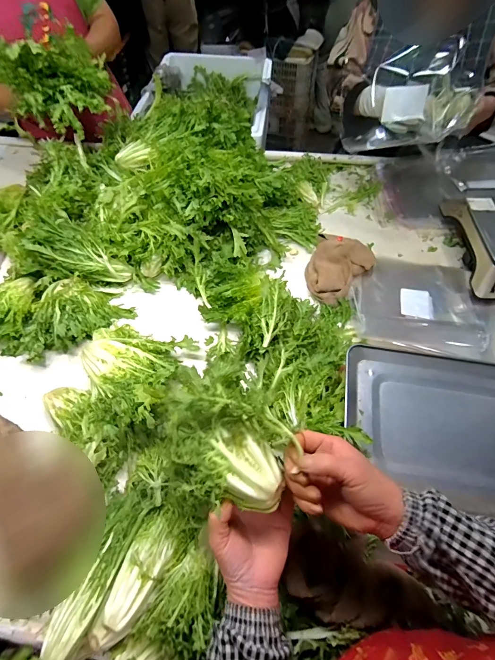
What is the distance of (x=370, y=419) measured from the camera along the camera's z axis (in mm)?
493

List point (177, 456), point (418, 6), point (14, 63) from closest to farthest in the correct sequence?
point (177, 456) → point (14, 63) → point (418, 6)

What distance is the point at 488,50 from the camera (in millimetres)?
780

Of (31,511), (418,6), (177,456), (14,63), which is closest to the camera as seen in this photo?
(177,456)

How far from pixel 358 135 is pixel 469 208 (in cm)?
36.4

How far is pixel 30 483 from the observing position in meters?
0.527

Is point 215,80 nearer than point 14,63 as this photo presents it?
No

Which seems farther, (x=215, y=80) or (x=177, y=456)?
(x=215, y=80)

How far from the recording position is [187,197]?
699mm

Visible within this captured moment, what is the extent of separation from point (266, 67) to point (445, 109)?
0.885 metres

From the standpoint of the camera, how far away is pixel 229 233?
72.8 cm

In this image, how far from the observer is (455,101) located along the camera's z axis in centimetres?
66.2

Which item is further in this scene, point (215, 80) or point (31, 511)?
point (215, 80)

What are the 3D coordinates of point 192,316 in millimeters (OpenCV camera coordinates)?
(-126, -31, 727)

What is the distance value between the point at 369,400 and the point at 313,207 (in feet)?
1.946

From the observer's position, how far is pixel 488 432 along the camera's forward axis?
48.5 centimetres

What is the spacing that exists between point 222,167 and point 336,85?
0.414 metres

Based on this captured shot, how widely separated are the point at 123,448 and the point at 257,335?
1.019ft

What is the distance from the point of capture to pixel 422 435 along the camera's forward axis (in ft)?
1.586

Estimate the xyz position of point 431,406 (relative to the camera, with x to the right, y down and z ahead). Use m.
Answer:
(0.294, 0.122, 0.503)

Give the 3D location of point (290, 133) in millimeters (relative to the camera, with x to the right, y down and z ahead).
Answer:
(300, -1362, 2190)

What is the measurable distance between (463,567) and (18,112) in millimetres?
1097

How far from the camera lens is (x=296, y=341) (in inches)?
24.30
